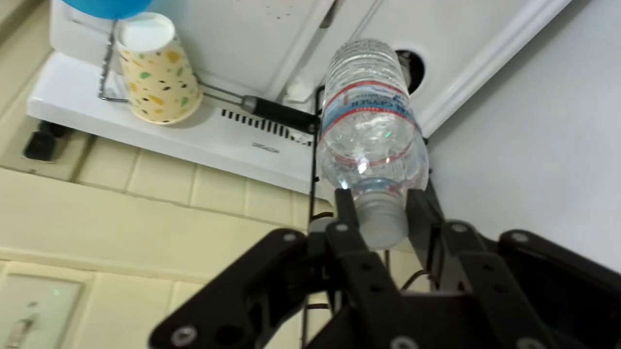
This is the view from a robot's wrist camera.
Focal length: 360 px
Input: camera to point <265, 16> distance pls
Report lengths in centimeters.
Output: Roughly 43.9 cm.
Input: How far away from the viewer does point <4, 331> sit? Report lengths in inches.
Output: Roughly 13.5 in.
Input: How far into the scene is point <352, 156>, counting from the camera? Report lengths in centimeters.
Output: Roughly 18.5 cm.
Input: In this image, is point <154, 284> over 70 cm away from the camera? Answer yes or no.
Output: No.
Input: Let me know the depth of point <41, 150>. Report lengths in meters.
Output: Roughly 0.435 m.
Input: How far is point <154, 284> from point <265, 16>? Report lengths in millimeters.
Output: Roughly 352 mm.
